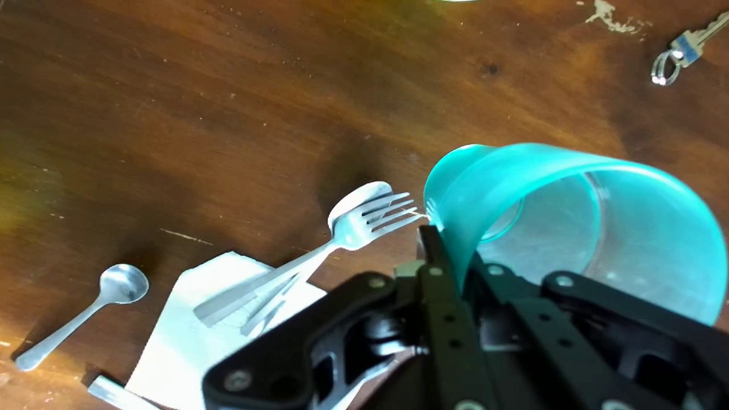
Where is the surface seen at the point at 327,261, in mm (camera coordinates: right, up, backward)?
(-30, -40, -314)

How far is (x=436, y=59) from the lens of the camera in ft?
0.922

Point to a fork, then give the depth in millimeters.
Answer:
(356, 228), 301 millimeters

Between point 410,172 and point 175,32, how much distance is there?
177 mm

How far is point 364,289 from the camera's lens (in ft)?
0.380

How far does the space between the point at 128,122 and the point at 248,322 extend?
0.163 meters

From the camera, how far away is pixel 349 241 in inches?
11.90

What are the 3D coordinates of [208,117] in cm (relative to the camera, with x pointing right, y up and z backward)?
(-10.5, 6.0, -27.5)

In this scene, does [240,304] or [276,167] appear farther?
[240,304]

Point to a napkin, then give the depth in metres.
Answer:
[188,336], 0.314 metres

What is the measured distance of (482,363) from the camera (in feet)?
0.267

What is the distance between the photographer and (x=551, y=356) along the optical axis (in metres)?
0.084

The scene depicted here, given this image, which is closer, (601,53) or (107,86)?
(107,86)

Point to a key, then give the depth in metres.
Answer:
[686,48], 0.294 metres

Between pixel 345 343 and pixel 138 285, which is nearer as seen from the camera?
pixel 345 343

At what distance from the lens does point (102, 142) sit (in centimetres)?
27.2

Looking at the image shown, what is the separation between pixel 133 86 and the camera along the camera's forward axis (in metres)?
0.265

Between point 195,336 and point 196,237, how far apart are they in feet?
0.258

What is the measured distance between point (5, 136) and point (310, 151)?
0.625 ft

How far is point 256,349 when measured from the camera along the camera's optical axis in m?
0.093
